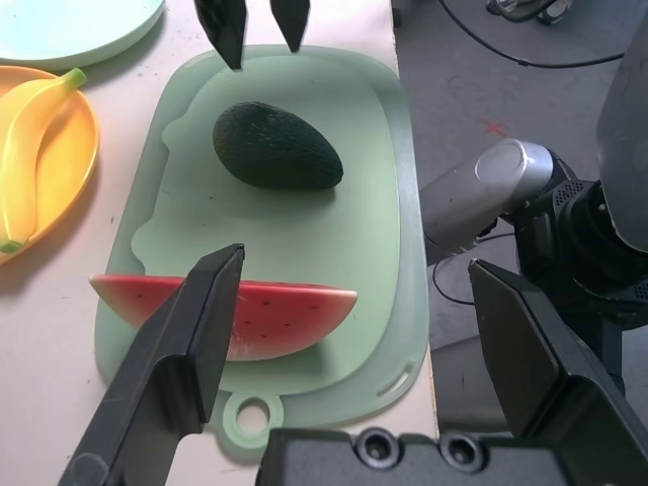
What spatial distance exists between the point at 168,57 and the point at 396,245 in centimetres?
28.3

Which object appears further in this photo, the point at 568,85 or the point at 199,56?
the point at 568,85

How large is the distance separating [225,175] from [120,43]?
17.3 cm

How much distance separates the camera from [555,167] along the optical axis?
0.491 m

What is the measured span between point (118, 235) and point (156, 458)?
0.758ft

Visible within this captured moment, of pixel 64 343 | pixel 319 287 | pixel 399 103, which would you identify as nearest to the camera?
pixel 319 287

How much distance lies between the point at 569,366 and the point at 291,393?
16.1 cm

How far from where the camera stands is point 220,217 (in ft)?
0.922

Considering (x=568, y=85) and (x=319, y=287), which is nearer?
(x=319, y=287)

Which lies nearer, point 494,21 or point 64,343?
point 64,343

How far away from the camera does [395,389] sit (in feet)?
0.715

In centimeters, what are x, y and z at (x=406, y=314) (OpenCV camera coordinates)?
(5.0, 4.2, 24.0)

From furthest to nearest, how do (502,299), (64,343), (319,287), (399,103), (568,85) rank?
(568,85) > (399,103) > (64,343) > (319,287) > (502,299)

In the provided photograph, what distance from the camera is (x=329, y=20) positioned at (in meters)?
0.406

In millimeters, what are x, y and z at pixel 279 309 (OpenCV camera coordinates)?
(-19, 29, 179)

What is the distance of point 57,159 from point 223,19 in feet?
0.565

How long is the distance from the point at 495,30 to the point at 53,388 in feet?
7.501

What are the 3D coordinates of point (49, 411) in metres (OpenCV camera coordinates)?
(-0.149, 0.091, 0.217)

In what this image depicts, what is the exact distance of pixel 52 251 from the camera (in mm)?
268

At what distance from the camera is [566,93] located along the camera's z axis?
67.59 inches

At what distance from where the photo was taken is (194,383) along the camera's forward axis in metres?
0.082

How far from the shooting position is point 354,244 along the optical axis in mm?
265

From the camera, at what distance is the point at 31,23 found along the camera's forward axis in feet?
1.234
